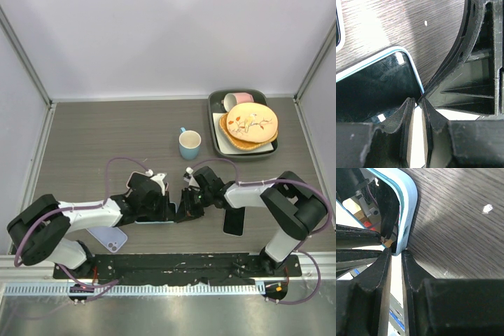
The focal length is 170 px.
<question>side-to-side offset of the light-blue phone case seen at (406, 217) from fingertips
Report lengths in metres.</question>
<answer>right 0.007</answer>
